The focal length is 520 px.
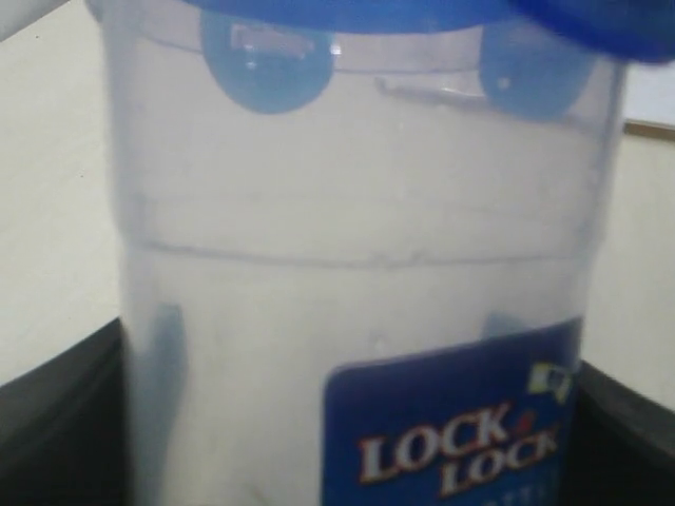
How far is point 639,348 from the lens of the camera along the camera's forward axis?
7.90 inches

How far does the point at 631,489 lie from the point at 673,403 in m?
0.15

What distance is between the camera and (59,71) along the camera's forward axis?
41.1cm

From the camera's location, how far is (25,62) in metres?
0.43

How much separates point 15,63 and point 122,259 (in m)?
0.28

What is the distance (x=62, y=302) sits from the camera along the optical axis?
23.7 centimetres

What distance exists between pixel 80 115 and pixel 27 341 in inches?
7.48

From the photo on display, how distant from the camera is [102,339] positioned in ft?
0.30

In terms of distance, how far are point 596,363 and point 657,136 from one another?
164 mm

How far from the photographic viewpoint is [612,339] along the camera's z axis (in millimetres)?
204

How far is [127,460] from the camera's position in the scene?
9.2cm

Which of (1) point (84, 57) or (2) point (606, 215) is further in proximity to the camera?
(1) point (84, 57)

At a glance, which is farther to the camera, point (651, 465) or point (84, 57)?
point (84, 57)

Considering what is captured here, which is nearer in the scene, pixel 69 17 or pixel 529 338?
pixel 529 338

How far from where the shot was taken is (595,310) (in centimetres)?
21.5

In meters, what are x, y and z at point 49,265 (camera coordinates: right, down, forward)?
(-0.139, 0.017, 0.255)

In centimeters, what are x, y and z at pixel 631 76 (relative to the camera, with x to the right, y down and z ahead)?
(18.9, -9.8, 33.6)
